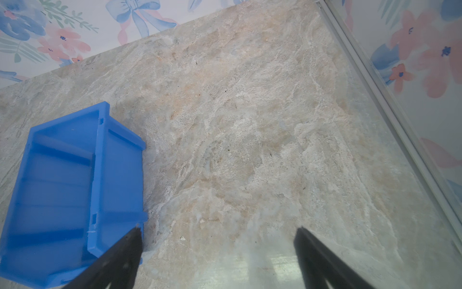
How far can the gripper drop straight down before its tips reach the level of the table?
19.1 cm
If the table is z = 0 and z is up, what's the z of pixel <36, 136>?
10.7 cm
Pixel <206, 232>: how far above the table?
0.0 cm
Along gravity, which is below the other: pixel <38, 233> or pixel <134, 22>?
Pixel <134, 22>
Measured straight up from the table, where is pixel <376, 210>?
0.0 cm
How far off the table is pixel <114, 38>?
1.6 cm
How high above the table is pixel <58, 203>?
5.2 cm
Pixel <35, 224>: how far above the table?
8.0 cm
